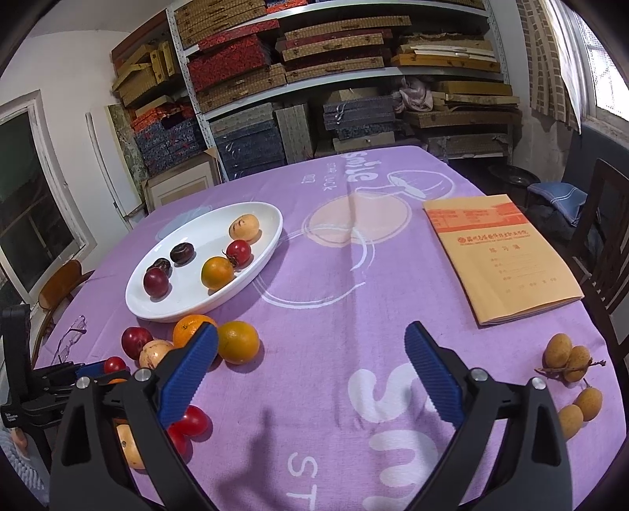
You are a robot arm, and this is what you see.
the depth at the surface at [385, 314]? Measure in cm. 20.2 cm
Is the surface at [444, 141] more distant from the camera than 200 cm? No
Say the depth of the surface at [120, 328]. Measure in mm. 269 mm
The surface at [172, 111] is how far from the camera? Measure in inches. 53.2 in
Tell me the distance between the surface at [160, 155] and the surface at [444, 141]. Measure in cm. 182.9 cm
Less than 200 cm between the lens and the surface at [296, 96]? Yes
